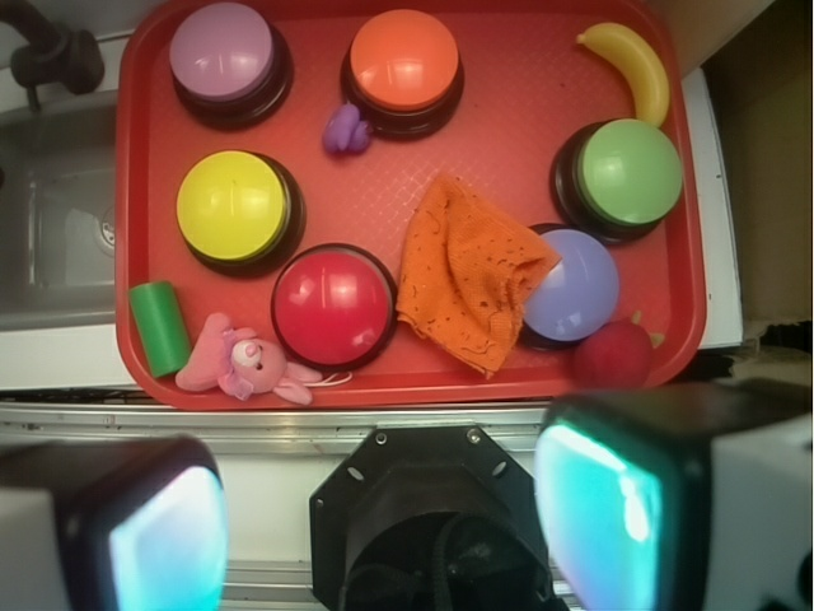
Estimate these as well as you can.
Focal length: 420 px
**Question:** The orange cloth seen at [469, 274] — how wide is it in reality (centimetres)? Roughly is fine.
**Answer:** approx. 9 centimetres

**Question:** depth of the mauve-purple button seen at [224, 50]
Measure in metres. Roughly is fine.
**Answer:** approx. 0.27 metres

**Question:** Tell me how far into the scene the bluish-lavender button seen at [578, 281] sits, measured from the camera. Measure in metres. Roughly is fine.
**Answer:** approx. 0.26 metres

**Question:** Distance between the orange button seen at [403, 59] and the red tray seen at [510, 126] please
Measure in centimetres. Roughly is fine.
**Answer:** approx. 9 centimetres

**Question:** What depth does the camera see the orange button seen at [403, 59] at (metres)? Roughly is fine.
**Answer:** approx. 0.26 metres

